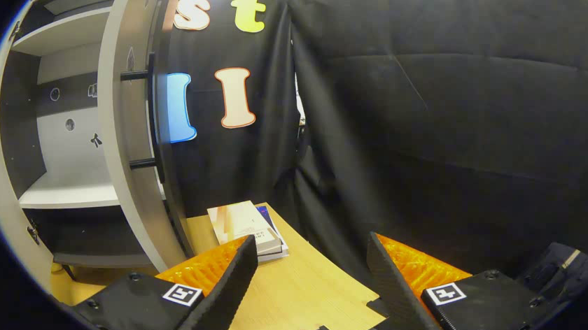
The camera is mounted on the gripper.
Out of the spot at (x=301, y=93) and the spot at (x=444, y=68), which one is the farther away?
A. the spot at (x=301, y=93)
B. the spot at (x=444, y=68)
A.
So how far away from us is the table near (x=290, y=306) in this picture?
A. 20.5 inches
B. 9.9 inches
A.
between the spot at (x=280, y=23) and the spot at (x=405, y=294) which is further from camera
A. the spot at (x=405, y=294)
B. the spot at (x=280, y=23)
B.
